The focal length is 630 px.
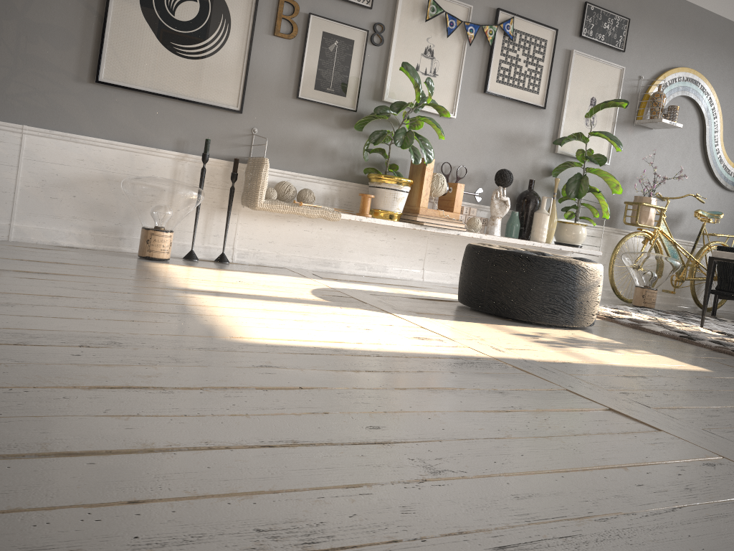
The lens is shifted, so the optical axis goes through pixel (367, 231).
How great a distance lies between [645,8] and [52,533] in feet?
18.6

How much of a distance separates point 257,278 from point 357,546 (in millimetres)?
2518

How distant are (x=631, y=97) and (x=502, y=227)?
167 centimetres

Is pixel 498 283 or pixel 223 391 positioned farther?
pixel 498 283

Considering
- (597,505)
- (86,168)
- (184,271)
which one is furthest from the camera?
(86,168)

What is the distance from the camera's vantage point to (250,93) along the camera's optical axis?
3.80 m

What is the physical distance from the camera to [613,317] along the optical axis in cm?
377

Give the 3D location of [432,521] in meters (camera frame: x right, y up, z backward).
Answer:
(0.09, -0.41, -0.90)

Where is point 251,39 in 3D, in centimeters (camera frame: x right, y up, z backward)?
(-68, 114, -374)

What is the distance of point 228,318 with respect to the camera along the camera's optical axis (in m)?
2.11

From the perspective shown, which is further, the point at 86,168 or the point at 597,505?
the point at 86,168

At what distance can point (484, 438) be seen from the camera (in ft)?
4.27

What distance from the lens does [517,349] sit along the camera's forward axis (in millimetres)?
2350

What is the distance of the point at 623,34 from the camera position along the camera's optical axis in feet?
16.8

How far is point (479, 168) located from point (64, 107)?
2741 millimetres

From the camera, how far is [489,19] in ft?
14.9

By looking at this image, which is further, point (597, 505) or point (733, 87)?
point (733, 87)

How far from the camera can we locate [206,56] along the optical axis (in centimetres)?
364

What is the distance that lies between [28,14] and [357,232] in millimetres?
2228

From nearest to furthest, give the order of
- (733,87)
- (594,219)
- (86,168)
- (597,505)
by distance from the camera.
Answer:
(597,505), (86,168), (594,219), (733,87)

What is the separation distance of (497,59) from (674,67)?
1.93 m

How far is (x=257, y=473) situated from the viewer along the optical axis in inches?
38.1

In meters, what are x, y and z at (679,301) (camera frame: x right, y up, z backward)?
(2.83, -0.63, -5.75)
